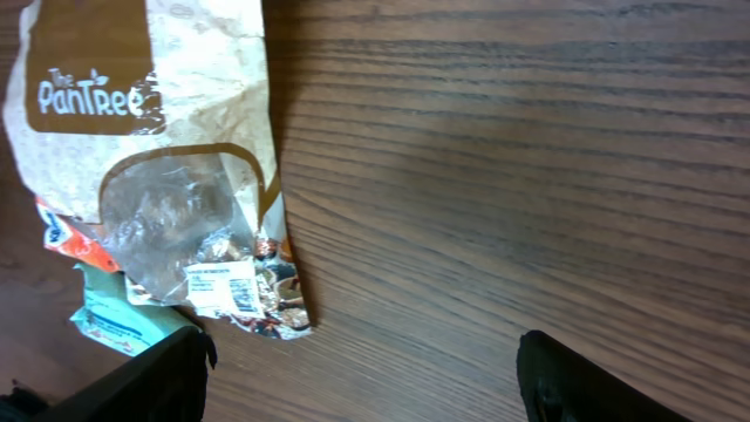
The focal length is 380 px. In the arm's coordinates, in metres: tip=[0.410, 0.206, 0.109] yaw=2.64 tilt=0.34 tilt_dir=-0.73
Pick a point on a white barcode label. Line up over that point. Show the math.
White barcode label: at (223, 286)
Where the gripper would land: (445, 205)
Gap right in the image ≈ -0.128 m
Gap up in the image ≈ -0.061 m
Image right, in the arm's axes = (cos(yaw), sin(yaw)) = (cos(2.64), sin(2.64)) = (-0.877, 0.481)
Image up, in the arm's axes = (-sin(yaw), cos(yaw)) = (-0.481, -0.877)
Move = gap right × image right + gap up × image up = -0.128 × (-0.877, 0.481) + (-0.061) × (-0.481, -0.877) = (0.142, -0.008) m
New position = tip + move = (0.410, 0.206) + (0.142, -0.008) = (0.552, 0.198) m
Distance to move = √(0.142² + (-0.008)²) = 0.142 m
Lined up before moving (within 0.02 m)? 0.142 ≥ 0.02, so no
